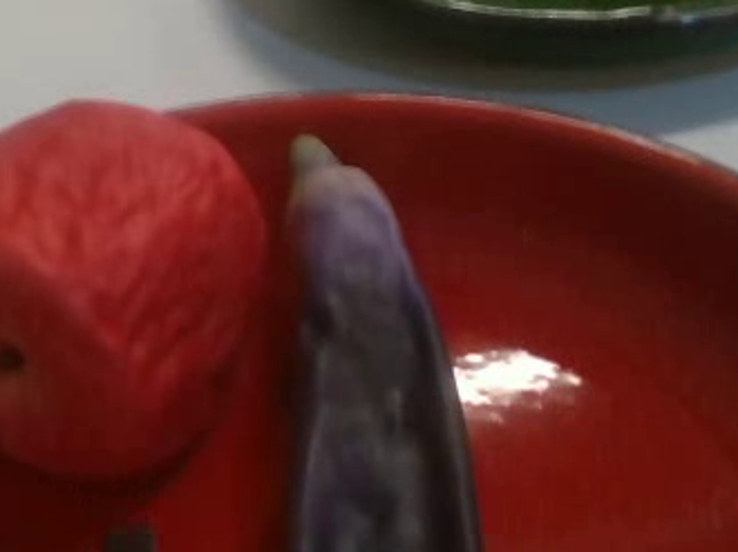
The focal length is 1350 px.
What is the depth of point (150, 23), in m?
0.43
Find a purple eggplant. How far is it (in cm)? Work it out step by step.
Pixel: (379, 479)
Opposite edges: (298, 455), (470, 455)
Size in the image = 470 - 298 = 172 px
Real size: about 3.0 cm
Depth = focal length * real size / size in the image = 1350 * 3.0 / 172 = 23.5 cm
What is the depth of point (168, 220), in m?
0.25
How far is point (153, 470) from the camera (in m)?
0.28
